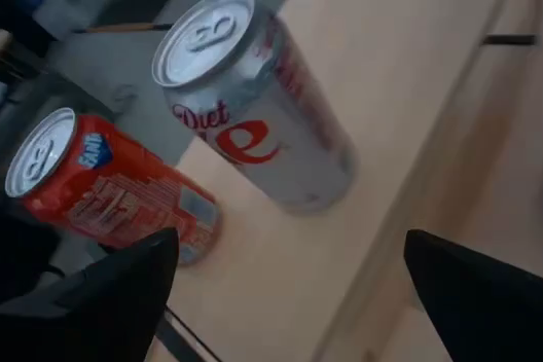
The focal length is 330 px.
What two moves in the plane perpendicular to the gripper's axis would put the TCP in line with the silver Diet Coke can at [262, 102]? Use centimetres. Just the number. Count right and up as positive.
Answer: [-1.1, +4.2]
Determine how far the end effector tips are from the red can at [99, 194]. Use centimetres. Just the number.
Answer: 11.3
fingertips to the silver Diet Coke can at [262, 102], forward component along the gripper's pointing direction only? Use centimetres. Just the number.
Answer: 4.2
